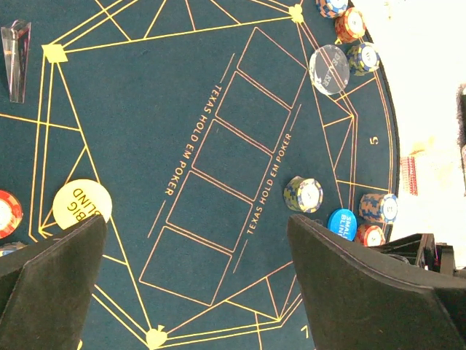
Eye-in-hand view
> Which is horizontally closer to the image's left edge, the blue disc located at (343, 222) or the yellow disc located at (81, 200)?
the yellow disc
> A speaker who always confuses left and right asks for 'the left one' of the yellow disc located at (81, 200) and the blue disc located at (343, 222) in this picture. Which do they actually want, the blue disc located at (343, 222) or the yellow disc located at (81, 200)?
the blue disc
